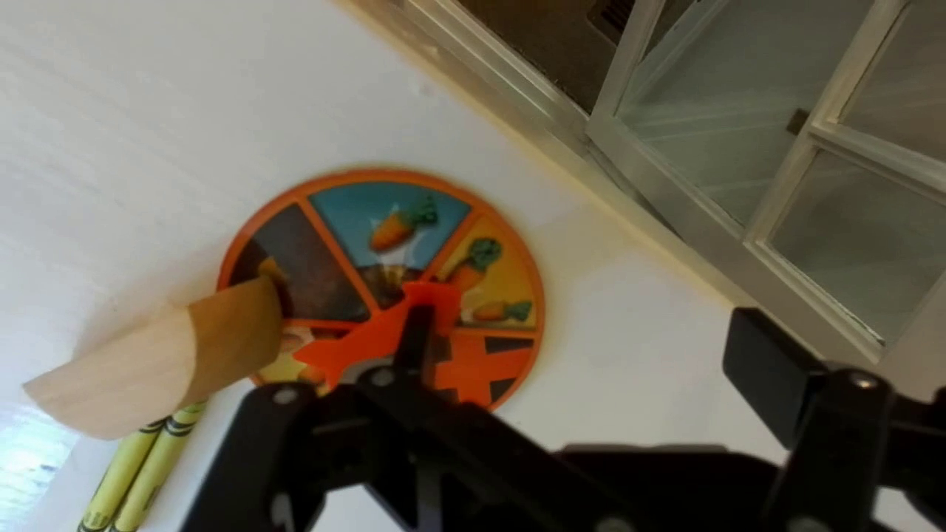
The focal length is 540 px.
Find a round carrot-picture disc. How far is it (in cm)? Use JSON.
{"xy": [369, 230], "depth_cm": 15.1}
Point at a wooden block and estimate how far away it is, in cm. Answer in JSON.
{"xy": [182, 357], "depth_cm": 13.8}
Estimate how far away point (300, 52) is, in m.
0.128
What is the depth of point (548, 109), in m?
1.059
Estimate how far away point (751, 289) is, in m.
0.547
